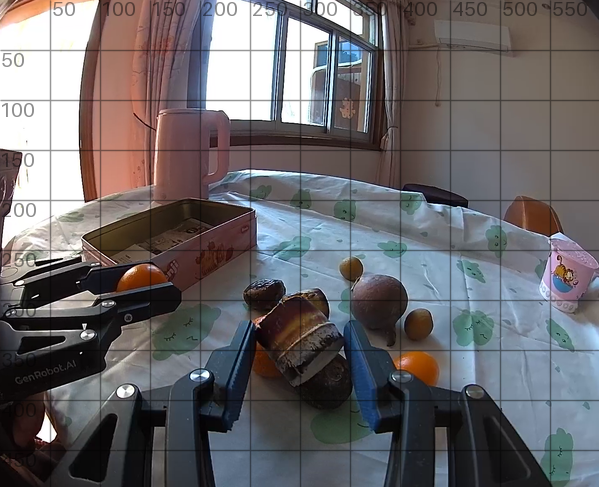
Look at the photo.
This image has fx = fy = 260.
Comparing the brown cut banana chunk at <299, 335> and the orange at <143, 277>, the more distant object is the orange.
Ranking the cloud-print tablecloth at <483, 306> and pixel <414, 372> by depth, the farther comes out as the cloud-print tablecloth at <483, 306>.
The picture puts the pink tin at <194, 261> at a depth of 24.6 cm.
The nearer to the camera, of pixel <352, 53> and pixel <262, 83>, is pixel <262, 83>.
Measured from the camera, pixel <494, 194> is 183.2 cm away.
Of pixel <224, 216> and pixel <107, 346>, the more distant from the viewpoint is pixel <224, 216>.
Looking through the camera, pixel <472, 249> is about 35.6 cm away.
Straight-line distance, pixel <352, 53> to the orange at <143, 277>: 247.1 cm.
